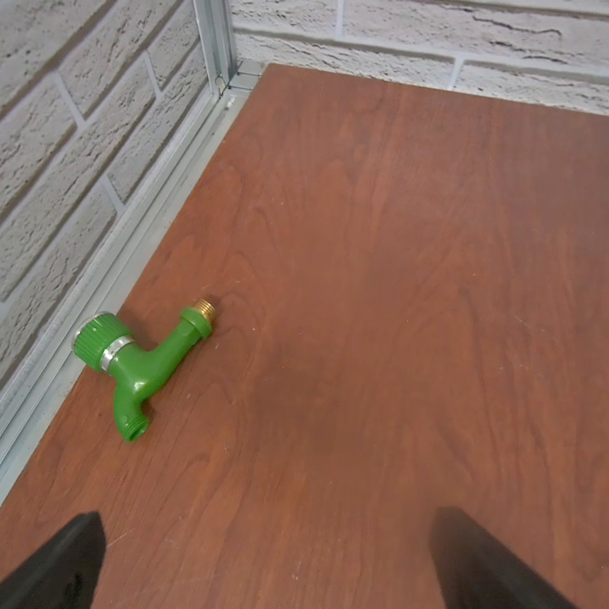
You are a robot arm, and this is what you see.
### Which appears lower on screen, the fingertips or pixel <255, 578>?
In the frame, pixel <255, 578> appears lower than the fingertips.

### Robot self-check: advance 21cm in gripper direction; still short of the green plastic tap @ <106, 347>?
No

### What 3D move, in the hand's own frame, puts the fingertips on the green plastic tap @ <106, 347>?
You'd move 12.0cm left, 4.3cm down and 15.7cm forward.

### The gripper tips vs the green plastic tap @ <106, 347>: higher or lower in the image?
In the image, the gripper tips appear lower than the green plastic tap @ <106, 347>.

